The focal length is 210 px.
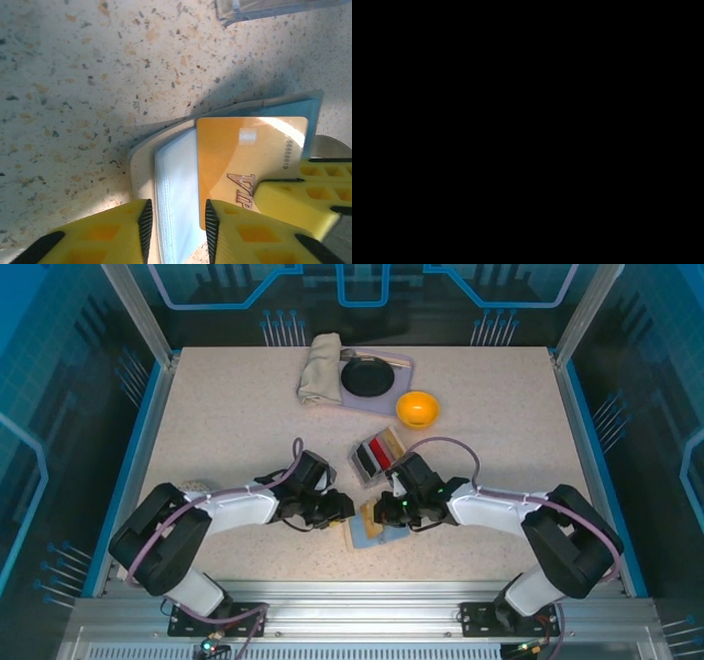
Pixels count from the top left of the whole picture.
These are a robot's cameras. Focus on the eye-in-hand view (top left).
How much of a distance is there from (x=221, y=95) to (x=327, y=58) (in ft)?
0.507

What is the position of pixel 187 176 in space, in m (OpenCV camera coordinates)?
(0.006, 0.025, 0.122)

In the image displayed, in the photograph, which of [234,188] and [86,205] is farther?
[234,188]

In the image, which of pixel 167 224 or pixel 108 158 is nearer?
pixel 108 158

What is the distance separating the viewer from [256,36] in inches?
5.02

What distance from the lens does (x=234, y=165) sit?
0.122 metres

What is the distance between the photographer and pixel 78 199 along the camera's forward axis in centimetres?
9.0

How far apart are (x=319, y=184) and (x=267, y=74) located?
0.078 meters

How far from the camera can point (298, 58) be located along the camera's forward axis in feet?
0.557

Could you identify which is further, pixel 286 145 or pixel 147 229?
pixel 286 145

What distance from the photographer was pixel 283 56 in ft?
0.503

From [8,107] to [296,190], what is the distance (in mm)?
129

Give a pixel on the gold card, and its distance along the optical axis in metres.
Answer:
(242, 154), 0.118 metres

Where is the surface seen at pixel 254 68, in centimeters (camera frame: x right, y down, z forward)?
(5.1, -4.0, 13.7)

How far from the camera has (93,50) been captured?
7.5cm

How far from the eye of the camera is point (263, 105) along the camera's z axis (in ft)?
0.461

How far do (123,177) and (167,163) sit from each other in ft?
0.074

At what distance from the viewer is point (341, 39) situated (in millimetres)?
211
